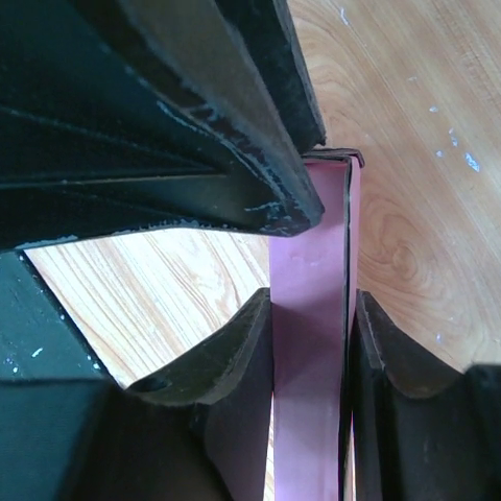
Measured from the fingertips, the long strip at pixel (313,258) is 3.7 cm away.
